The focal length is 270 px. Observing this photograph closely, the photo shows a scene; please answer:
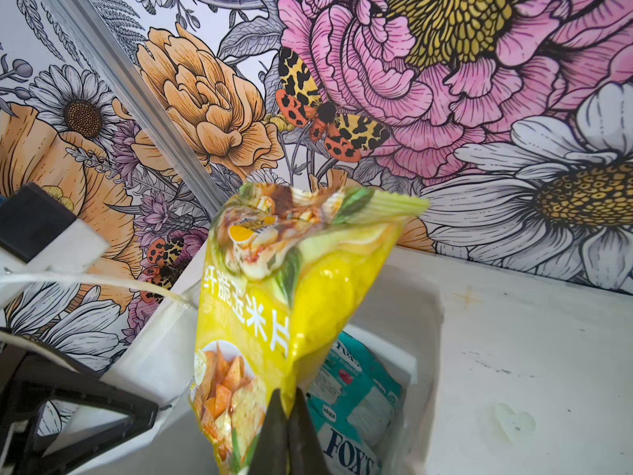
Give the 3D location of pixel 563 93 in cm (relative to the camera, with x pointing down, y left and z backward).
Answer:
(-10.3, -18.9, -23.3)

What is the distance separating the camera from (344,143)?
354mm

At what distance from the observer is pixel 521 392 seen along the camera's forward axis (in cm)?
31.1

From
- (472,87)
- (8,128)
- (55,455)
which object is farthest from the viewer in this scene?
(8,128)

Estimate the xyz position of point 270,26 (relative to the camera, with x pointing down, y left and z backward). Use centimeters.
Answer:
(-20.5, 5.0, -28.1)

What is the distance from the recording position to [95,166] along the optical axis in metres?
0.41

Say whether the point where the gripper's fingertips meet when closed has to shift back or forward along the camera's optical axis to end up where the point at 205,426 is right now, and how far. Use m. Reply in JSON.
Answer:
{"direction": "forward", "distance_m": 0.033}

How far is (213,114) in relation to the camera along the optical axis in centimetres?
41.8

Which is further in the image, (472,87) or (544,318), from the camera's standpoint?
(544,318)

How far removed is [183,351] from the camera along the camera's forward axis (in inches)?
7.34

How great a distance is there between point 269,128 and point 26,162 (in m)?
0.35

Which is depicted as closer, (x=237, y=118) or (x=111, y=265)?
(x=237, y=118)

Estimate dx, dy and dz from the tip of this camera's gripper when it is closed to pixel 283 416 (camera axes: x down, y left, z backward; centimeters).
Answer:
(-0.7, -0.1, 2.0)

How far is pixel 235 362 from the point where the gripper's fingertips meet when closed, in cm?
3.2

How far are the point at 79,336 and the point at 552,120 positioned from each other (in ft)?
2.30

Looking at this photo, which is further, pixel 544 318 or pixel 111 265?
pixel 111 265

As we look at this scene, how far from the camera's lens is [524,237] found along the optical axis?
35.0 cm

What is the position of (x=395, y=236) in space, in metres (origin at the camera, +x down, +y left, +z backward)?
(0.000, -0.026, -0.095)

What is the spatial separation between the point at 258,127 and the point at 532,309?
1.397 feet

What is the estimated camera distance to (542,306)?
1.168 ft

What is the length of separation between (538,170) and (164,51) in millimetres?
469

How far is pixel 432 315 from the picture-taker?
379mm

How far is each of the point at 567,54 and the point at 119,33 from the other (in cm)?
51.7

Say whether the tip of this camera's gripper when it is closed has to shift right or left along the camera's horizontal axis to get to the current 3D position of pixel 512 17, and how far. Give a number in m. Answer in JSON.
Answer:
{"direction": "right", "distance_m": 0.147}

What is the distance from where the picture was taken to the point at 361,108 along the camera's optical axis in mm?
307

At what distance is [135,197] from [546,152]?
0.59 metres

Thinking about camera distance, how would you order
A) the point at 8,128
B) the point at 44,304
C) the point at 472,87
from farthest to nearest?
the point at 44,304
the point at 8,128
the point at 472,87
